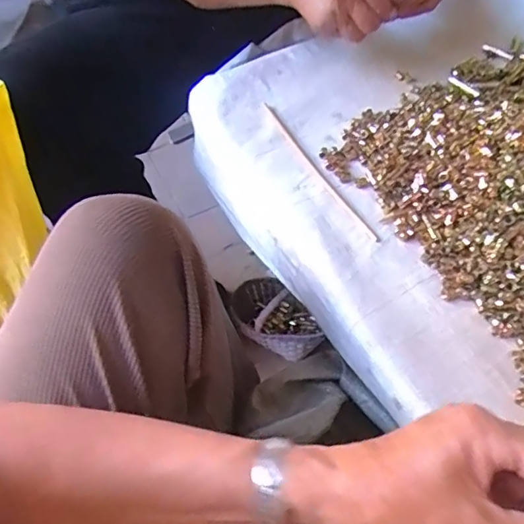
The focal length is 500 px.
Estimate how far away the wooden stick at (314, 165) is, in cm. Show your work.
Endpoints: (264, 105), (377, 242)
Real span: about 18.3 cm
Span in the image = sqrt((377 - 264)^2 + (242 - 105)^2) = 178 px
Depth = focal length * real span / span in the image = 500 * 18.3 / 178 = 51.4 cm
